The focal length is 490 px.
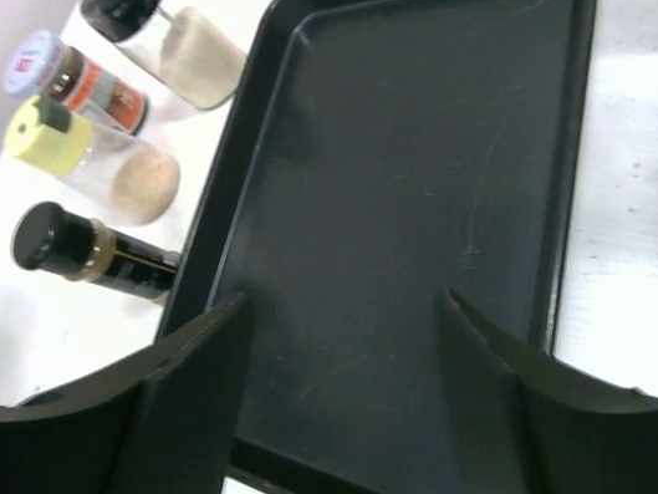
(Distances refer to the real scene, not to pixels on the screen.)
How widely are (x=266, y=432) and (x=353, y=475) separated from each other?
0.200ft

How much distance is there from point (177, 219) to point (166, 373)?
31.9cm

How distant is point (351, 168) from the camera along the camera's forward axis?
31.5 cm

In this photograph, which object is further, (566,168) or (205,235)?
(205,235)

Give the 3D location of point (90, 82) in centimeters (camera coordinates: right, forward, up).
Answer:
(-19.9, 41.7, 13.7)

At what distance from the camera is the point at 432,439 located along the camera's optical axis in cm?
23.5

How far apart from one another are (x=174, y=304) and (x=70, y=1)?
1.841 ft

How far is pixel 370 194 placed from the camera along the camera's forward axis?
300mm

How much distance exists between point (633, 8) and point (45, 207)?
1.135ft

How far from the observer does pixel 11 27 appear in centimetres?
64.4

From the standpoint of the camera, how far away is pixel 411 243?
0.28 m

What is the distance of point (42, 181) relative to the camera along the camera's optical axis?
529mm

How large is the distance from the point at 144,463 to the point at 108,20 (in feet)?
1.11

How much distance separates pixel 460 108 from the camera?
0.29 m

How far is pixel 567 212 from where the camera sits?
21.2cm

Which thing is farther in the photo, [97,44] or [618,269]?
[97,44]

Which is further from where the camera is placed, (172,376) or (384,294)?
(384,294)

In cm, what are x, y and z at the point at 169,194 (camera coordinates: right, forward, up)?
(-12.7, 39.8, 4.2)

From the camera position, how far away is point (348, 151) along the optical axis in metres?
0.32

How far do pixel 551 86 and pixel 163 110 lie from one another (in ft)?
1.10

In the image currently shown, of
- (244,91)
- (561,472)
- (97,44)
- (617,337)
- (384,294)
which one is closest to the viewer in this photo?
(561,472)

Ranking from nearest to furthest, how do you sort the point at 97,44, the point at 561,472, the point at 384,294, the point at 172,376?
1. the point at 561,472
2. the point at 172,376
3. the point at 384,294
4. the point at 97,44

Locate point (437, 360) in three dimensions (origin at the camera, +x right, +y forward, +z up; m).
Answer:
(0.055, 0.246, -0.057)
